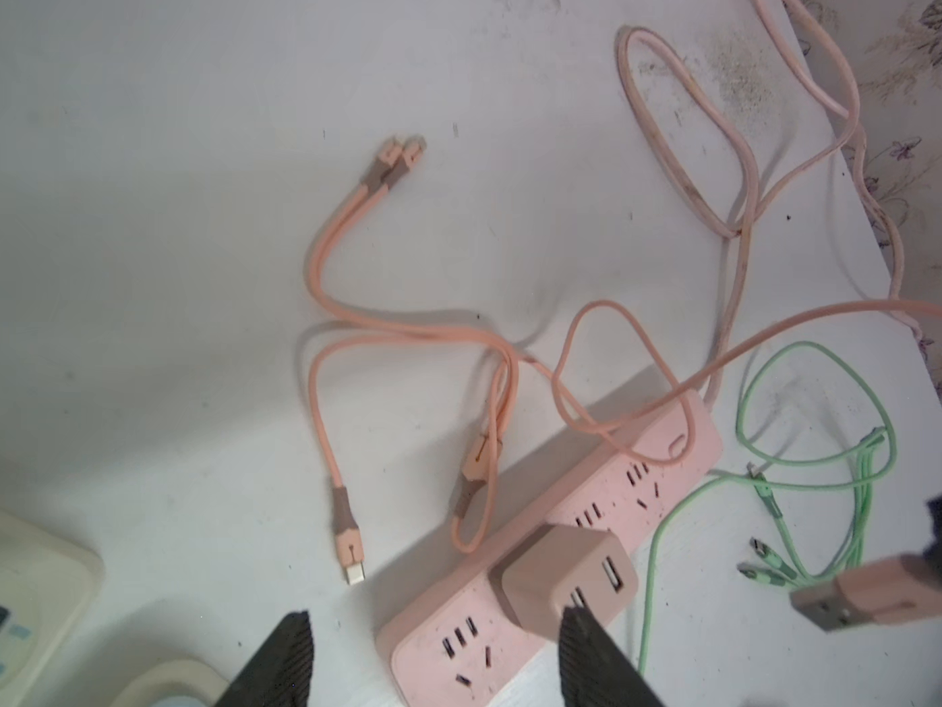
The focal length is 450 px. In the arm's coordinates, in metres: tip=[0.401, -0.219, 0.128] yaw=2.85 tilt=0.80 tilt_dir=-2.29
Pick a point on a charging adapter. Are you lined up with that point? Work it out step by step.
Charging adapter: pixel (568, 582)
Where the gripper would land, going straight down: (333, 560)
Offset right in the image ≈ 0.074 m
Offset up in the image ≈ -0.003 m
Image right, in the arm's axes = (cos(yaw), sin(yaw)) = (cos(2.85), sin(2.85)) = (-0.958, 0.287)
Image up, in the arm's axes = (-sin(yaw), cos(yaw)) = (-0.287, -0.958)
Move = offset right × image right + offset up × image up = 0.074 × (-0.958, 0.287) + (-0.003) × (-0.287, -0.958) = (-0.070, 0.024) m
Goal = tip + move = (0.401, -0.219) + (-0.070, 0.024) = (0.331, -0.195) m
Distance to move = √((-0.070)² + 0.024²) = 0.074 m
Lined up (within 0.02 m)? 0.074 ≥ 0.02, so no
